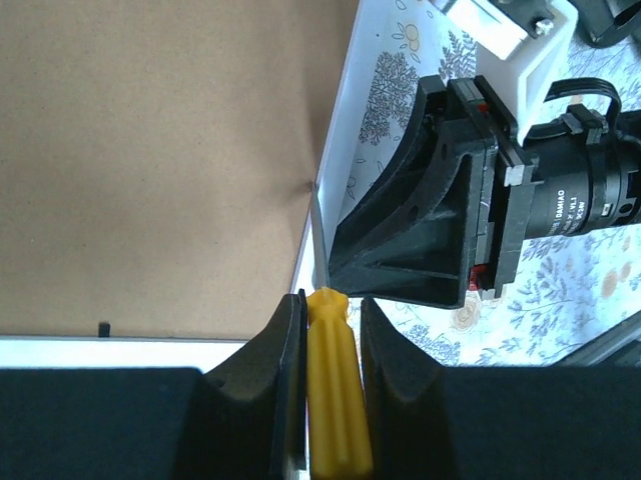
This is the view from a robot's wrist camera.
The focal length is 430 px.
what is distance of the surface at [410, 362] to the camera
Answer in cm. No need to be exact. 8 cm.
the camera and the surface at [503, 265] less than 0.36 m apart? Yes.
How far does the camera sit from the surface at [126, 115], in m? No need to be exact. 0.20 m.
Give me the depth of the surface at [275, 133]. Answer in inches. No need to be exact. 10 in.
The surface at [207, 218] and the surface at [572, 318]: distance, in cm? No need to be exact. 43 cm.
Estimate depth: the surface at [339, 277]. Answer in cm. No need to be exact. 24 cm.
